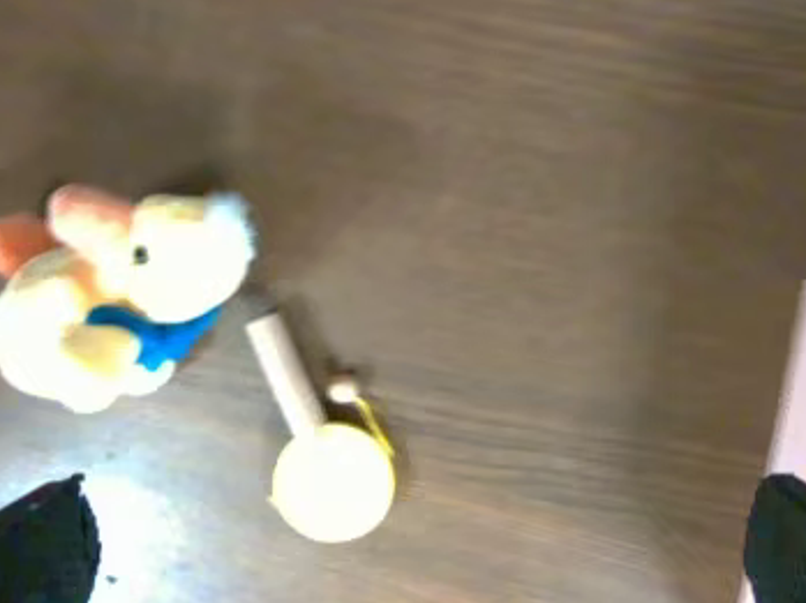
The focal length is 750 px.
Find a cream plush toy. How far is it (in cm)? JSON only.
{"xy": [125, 271], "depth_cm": 28.0}
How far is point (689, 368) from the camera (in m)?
0.299
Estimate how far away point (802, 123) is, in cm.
27.9
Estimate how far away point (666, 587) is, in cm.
31.0
